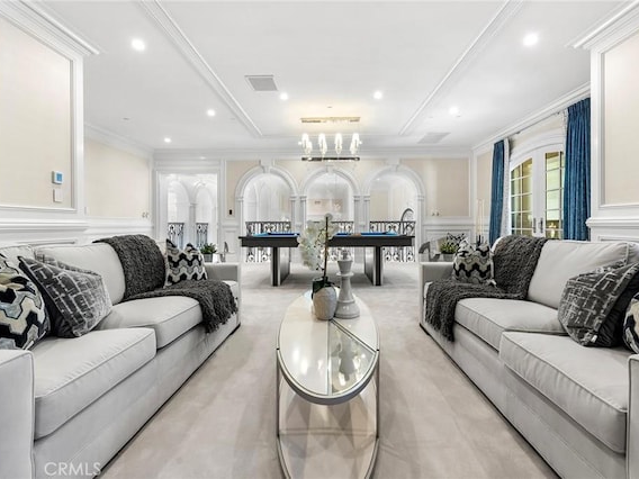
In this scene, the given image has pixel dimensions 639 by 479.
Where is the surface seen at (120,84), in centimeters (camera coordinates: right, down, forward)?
(-252, -196, 435)

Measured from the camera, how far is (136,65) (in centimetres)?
382

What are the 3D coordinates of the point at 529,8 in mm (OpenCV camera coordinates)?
(1747, -1923, 2786)

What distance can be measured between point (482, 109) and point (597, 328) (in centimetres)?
462

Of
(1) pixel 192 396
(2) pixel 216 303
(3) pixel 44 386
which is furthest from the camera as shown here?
(2) pixel 216 303

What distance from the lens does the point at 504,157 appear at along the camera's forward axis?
6296 mm

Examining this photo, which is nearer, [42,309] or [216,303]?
[42,309]

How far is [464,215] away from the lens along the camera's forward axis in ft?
25.8

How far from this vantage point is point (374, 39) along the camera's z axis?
3251mm

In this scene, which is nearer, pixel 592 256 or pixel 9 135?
pixel 592 256

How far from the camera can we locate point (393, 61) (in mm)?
3680

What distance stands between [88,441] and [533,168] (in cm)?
645

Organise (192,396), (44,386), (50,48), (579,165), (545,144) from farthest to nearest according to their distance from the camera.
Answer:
(545,144) → (579,165) → (50,48) → (192,396) → (44,386)

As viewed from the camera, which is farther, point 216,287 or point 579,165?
point 579,165

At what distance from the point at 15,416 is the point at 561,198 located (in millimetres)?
6158

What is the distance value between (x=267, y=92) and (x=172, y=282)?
2.94 m

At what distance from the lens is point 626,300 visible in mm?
1497

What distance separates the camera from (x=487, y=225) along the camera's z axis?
722 centimetres

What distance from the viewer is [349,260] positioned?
208 cm

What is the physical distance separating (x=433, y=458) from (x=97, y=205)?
6.94m

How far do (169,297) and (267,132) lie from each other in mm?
4770

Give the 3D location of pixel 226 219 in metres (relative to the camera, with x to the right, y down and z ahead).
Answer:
(-2.21, -0.47, 8.12)

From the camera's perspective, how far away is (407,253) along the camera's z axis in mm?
8727
